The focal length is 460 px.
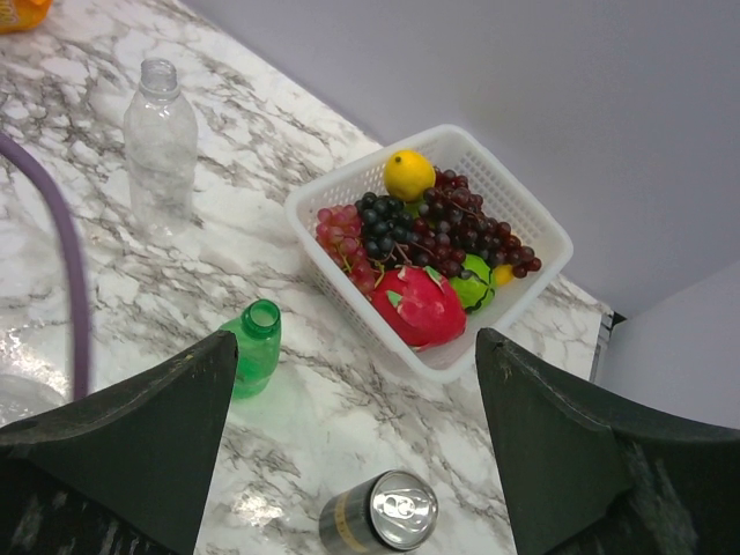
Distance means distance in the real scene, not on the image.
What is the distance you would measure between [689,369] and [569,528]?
2.026 ft

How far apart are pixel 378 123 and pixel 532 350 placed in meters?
0.43

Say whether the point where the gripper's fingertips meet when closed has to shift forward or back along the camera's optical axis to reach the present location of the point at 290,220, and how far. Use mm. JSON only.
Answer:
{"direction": "forward", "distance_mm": 329}

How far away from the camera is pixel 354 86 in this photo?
0.71 m

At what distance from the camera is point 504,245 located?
60.1 cm

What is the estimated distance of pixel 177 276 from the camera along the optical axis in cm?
51.0

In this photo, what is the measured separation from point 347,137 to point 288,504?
53.7 centimetres

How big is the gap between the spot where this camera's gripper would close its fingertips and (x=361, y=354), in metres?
0.40

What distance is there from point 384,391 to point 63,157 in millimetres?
468

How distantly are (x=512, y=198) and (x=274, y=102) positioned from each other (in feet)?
1.29

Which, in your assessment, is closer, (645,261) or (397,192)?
(397,192)

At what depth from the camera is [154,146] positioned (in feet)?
1.33

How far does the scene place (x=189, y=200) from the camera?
1.609ft

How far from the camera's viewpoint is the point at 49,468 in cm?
6.4

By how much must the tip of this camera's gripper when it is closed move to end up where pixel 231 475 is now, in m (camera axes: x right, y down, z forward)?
(-0.129, 0.168, 0.283)

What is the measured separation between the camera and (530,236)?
66.1cm

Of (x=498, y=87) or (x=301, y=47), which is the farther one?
(x=301, y=47)

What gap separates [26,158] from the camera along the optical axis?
1.657 feet

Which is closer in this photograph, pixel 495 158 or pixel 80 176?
pixel 80 176

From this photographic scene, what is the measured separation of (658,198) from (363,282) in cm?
42.6

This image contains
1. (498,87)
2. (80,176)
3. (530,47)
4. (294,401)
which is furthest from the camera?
(498,87)

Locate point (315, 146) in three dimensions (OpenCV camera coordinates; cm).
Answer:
(-8.9, -20.4, 69.3)

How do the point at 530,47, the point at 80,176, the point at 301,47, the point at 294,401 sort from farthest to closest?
the point at 301,47
the point at 530,47
the point at 80,176
the point at 294,401

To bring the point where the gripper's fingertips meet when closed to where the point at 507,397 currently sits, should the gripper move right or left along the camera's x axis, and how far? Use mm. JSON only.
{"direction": "right", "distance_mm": 40}

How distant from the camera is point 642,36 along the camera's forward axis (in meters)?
0.50

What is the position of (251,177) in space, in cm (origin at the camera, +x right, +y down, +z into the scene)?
(-16.6, -14.0, 61.8)

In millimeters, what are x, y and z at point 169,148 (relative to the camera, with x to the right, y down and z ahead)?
(-186, -120, 411)
